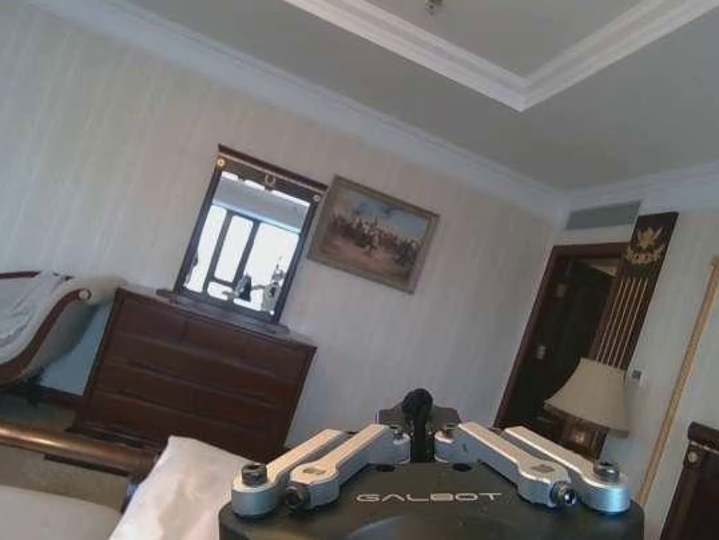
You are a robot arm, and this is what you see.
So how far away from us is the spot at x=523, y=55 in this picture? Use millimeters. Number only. 2511
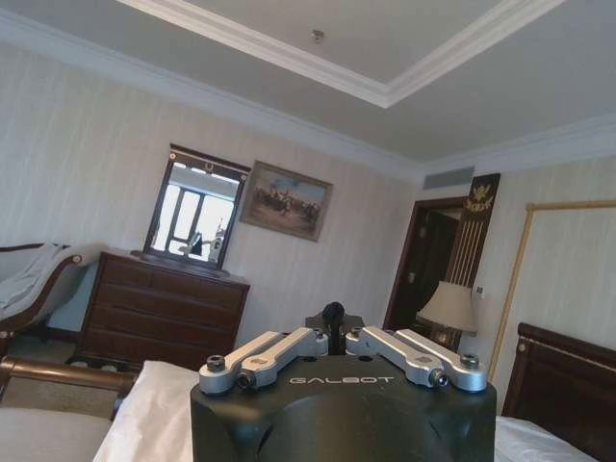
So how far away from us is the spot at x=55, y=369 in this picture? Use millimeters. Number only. 1458
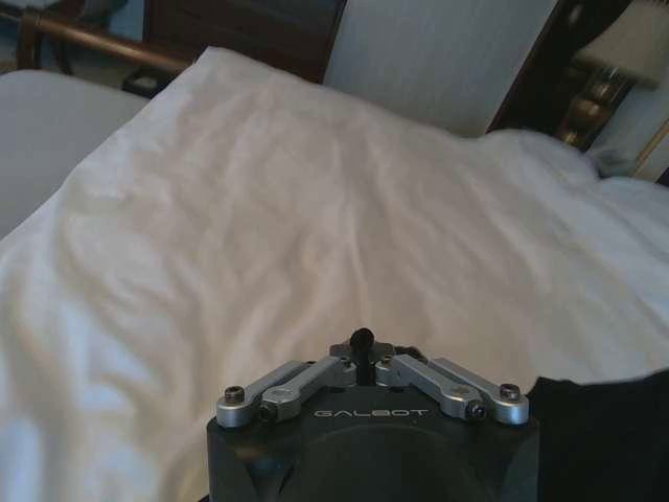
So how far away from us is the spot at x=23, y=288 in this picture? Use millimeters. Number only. 375
